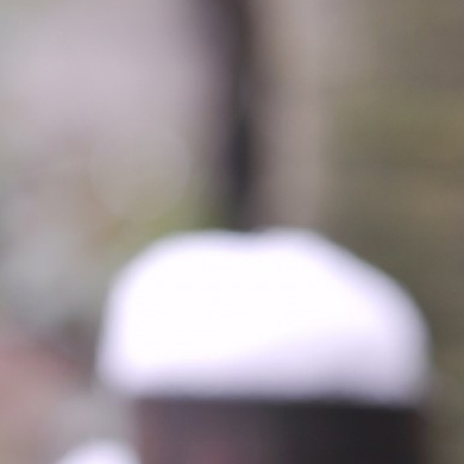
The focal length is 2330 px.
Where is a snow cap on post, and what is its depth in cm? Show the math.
Pixel: (261, 321)
Edge pixels: (107, 309), (426, 334)
Apparent span = sqrt((426 - 107)**2 + (334 - 309)**2) = 320 px
Physical span ~ 9.5 cm
Depth = focal length * physical span / apparent span = 2330 * 9.5 / 320 = 69.2 cm
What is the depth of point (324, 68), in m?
1.03
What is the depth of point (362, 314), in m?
0.70
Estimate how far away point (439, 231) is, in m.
1.00
